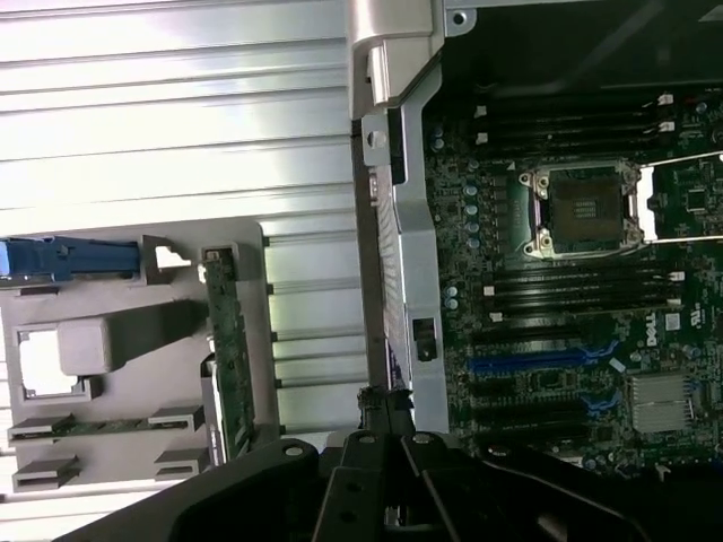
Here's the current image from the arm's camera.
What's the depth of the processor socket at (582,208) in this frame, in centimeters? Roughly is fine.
35 cm
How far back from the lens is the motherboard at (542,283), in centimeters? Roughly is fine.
35 cm
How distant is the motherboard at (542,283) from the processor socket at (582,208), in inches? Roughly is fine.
3 in
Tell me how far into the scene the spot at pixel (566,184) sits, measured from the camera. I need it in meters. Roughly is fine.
0.35 m
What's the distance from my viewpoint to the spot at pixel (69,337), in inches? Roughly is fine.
9 in
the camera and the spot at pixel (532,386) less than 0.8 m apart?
yes
